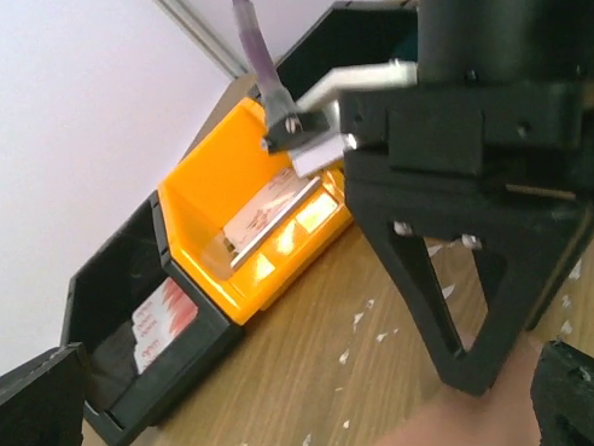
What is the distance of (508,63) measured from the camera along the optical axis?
123 millimetres

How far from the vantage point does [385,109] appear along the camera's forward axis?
0.126 meters

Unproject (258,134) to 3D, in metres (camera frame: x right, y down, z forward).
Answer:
(-0.035, -0.082, 0.441)

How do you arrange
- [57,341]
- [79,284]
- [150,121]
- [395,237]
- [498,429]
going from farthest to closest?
[150,121]
[57,341]
[79,284]
[498,429]
[395,237]

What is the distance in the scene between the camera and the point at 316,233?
0.313 meters

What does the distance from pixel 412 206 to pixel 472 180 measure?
0.062ft

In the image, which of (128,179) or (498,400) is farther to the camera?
(128,179)

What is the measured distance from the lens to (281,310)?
0.342 meters

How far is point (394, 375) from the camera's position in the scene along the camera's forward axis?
9.78 inches

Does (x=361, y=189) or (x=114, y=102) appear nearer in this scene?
(x=361, y=189)

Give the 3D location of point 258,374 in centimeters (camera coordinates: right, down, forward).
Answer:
(-2.5, 10.0, 31.8)

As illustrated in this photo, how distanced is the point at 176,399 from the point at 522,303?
10.55 inches

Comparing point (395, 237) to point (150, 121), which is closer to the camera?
point (395, 237)

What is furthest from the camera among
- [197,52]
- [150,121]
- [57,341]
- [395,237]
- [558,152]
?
[197,52]

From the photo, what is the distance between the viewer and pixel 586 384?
0.076m

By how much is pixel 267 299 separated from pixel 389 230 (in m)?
0.186

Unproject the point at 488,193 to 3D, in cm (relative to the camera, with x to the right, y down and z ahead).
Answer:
(4.9, -0.8, 12.1)

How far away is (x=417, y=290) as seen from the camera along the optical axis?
0.153 meters

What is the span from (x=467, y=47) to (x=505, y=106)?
0.032 m

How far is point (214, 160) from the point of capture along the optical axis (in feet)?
1.439

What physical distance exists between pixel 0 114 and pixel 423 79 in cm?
59.8

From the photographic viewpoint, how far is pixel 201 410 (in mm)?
336
